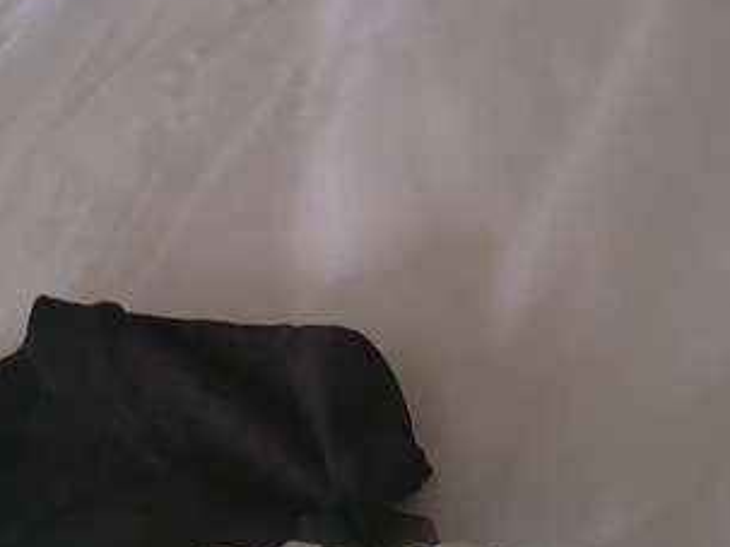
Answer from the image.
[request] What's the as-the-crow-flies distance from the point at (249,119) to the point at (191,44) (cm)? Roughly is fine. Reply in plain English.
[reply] About 11 cm.
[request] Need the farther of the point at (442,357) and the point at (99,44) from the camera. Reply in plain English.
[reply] The point at (99,44), I'd say.
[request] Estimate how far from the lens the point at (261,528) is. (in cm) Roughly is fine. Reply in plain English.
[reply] I'd say 22 cm.
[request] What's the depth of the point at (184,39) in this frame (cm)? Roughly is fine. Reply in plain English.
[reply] I'd estimate 46 cm.
